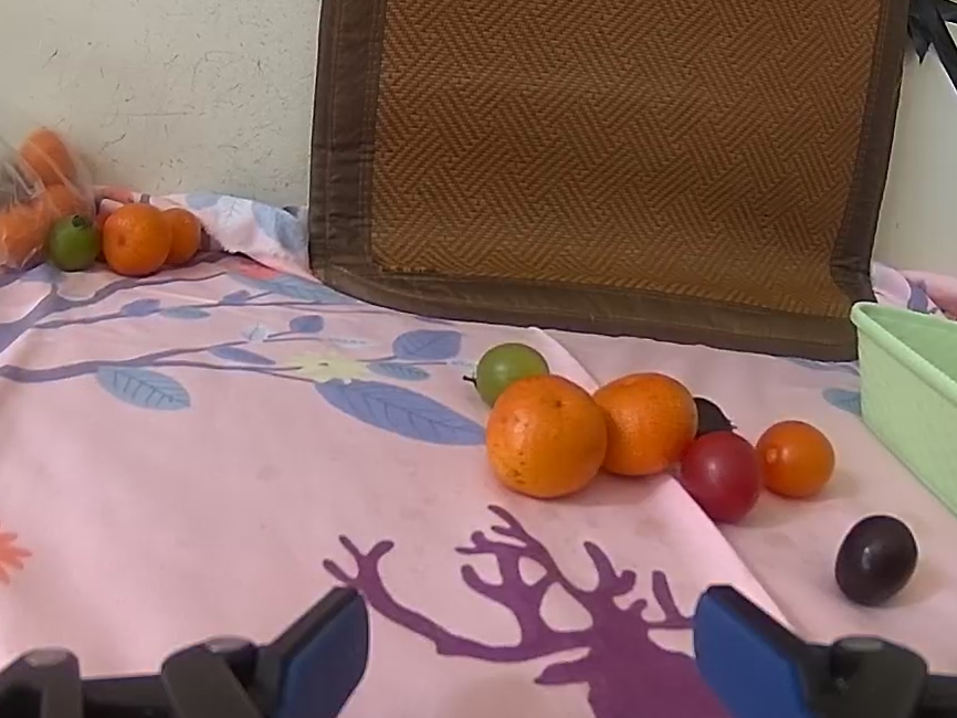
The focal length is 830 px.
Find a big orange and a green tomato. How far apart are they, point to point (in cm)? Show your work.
Big orange: pixel (545, 426), depth ≈ 25.1 cm
Green tomato: pixel (72, 242), depth ≈ 35.3 cm
Difference across the image ≈ 25.0 cm
Depth difference = 35.3 - 25.1 = 10.2 cm
Total distance = √(difference across the image² + depth difference²) = √(25.0² + 10.2²) = 27.0 cm
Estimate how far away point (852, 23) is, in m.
0.47
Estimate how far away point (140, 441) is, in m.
0.24
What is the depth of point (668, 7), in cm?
44.5
